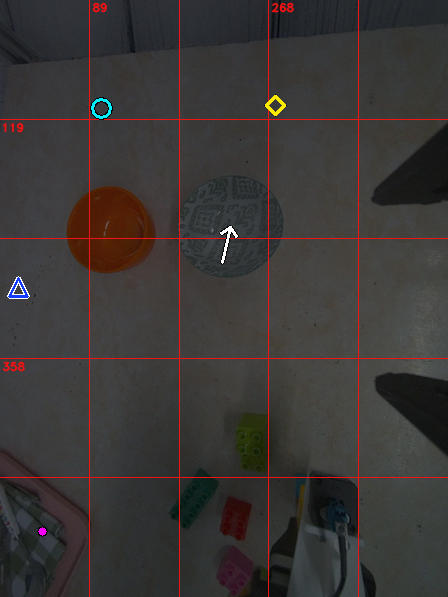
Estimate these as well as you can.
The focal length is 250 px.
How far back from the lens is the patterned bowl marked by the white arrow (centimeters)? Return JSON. {"estimate_cm": 32.1}
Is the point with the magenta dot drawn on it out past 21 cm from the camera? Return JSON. {"estimate": true}
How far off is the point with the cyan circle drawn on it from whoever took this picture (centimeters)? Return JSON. {"estimate_cm": 38.9}
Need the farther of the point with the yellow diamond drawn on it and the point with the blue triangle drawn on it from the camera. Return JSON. {"estimate": "point with the blue triangle drawn on it"}
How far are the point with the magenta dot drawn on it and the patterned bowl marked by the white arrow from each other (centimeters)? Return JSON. {"estimate_cm": 51.7}
